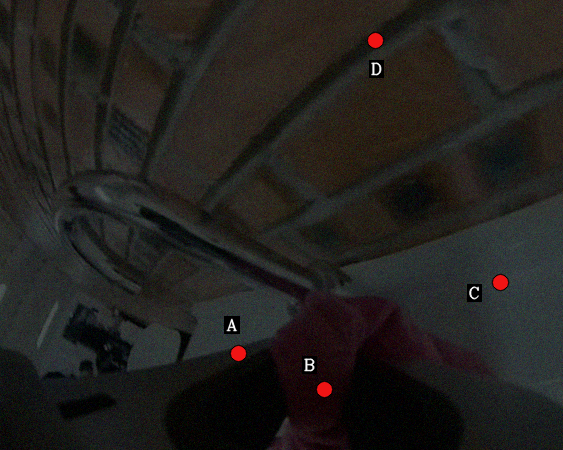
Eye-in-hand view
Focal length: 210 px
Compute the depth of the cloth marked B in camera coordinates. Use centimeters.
The camera is 7.4cm from the cloth marked B.
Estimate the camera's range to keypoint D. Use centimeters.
Maybe 7.3cm.
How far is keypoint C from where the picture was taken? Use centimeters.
10.3cm, roughly.
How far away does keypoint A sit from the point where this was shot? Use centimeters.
8.3cm, roughly.
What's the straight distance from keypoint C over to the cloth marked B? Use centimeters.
The distance is about 14.5cm.
